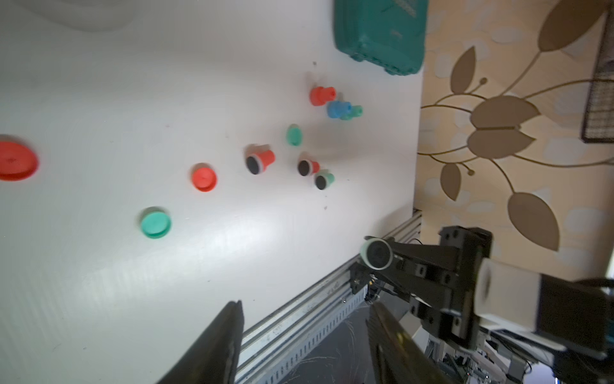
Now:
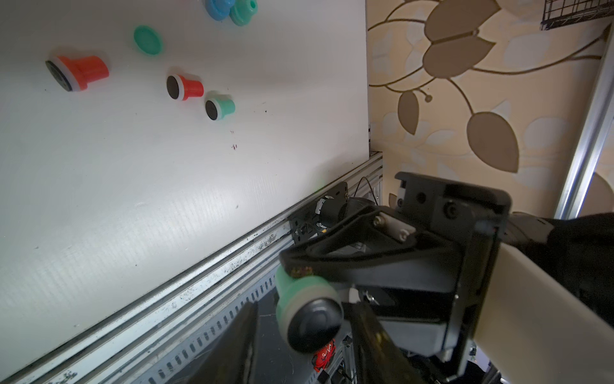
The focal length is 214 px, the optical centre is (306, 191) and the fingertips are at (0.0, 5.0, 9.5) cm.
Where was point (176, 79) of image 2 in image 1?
[308, 162]
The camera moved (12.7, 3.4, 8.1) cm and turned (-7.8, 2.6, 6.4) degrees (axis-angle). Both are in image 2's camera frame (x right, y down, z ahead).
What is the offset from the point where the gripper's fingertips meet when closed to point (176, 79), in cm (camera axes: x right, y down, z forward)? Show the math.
Same point in image 1: (308, 162)
Lens distortion: small
With the camera's turn undone = (308, 162) rotated by (7.8, -2.6, -6.4) degrees = (293, 132)
Disparity in x = 293 - 176 = 117 px
Pixels from centre = 293 - 306 = -13 px
Depth = (focal length * move right - pixels from centre * move ahead) / disparity = (214 * 12.7 - (-13) * 8.1) / 117 = (2717.8 - (-105.3)) / 117 = 2823.1 / 117 = 24.1 cm
Right of the camera: about -14.7 cm
Down from the camera: about -11.8 cm
Offset = (right, down, depth) - fingertips = (-14.7, -11.8, 24.1) - (0.0, 5.0, 9.5) = (-14.7, -16.8, 14.6) cm
Would the fingertips close on that exact spot? no
